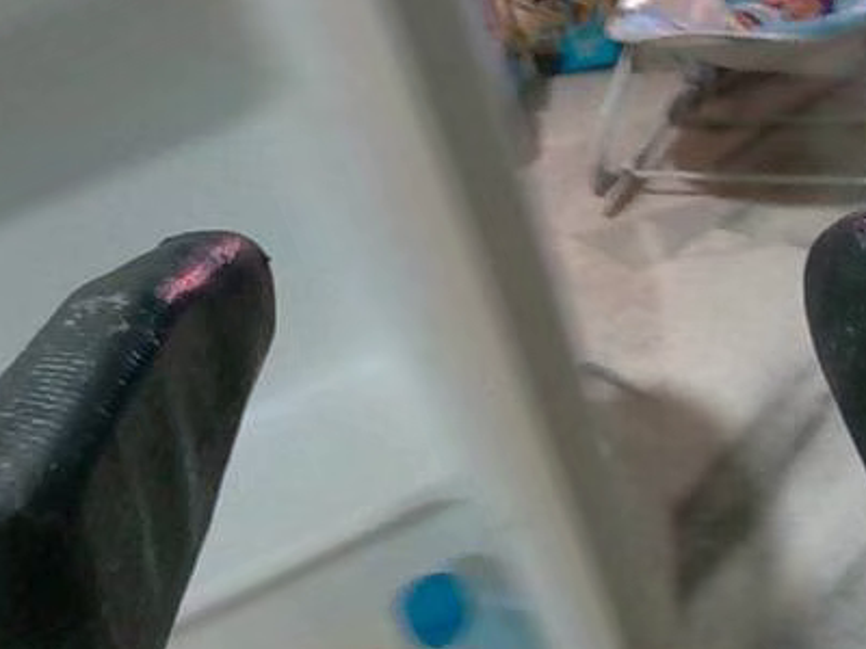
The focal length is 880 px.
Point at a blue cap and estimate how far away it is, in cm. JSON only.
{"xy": [442, 630], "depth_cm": 37.2}
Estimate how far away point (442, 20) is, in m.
0.211
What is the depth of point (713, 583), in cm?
89.0
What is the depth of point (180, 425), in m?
0.075
